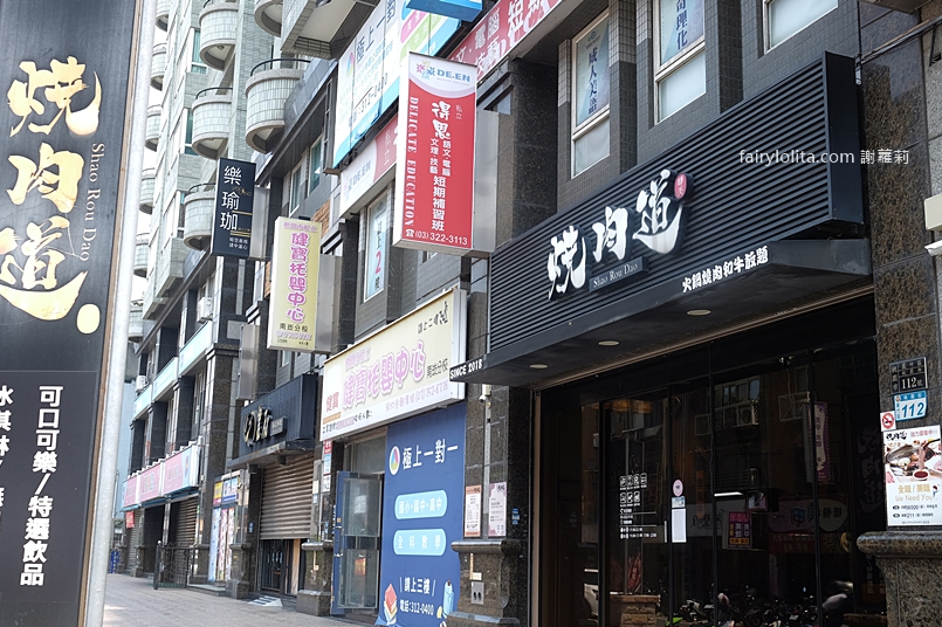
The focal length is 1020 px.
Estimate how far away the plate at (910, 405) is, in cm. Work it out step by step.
Edges: (893, 405), (927, 405)
Real size ≈ 21.1 cm
Size in pixels = 927 − 893 = 34 px
Distance from the camera = focal length × real size ÷ size in pixels = 1020 × 21.1 ÷ 34 = 633.0 cm
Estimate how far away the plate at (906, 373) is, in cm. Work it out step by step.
Edges: (890, 375), (927, 375)
Real size ≈ 23.1 cm
Size in pixels = 927 − 890 = 37 px
Distance from the camera = focal length × real size ÷ size in pixels = 1020 × 23.1 ÷ 37 = 636.8 cm
